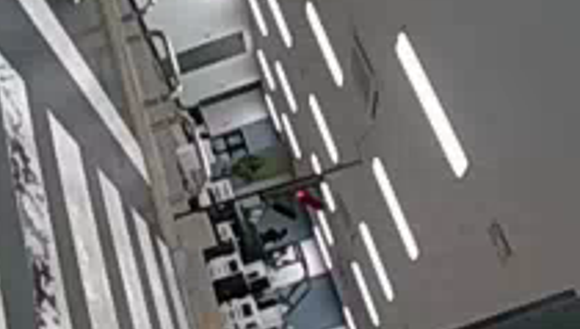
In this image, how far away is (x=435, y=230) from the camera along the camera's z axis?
5908 mm

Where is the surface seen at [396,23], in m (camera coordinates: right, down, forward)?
(0.842, -1.143, 5.213)

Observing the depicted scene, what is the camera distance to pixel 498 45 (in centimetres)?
372.7

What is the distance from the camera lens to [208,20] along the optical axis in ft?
25.801

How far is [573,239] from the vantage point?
353.6 centimetres

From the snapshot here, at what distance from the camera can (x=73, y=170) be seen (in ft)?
13.027

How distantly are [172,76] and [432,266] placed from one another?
4.018 metres

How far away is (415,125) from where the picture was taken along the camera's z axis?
18.230ft

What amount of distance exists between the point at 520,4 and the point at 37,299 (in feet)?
9.433

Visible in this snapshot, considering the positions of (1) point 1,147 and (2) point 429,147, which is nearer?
(1) point 1,147

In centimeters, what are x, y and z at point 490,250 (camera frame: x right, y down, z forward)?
(149.7, 66.4, 475.4)

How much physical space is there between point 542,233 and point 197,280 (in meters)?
4.654

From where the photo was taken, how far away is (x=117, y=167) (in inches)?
218.17

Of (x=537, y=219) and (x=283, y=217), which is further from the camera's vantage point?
(x=283, y=217)

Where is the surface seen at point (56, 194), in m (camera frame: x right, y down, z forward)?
(-1.397, 0.178, 3.437)

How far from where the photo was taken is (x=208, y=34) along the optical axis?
7.909 metres

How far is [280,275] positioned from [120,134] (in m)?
3.744

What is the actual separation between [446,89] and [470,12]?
820 mm

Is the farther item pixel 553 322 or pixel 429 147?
pixel 429 147

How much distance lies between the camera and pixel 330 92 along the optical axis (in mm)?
7508

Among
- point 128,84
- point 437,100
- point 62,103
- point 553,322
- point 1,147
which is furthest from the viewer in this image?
point 128,84

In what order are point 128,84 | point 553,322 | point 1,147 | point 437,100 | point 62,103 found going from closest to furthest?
point 553,322, point 1,147, point 62,103, point 437,100, point 128,84

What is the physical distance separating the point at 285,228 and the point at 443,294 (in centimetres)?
297.2
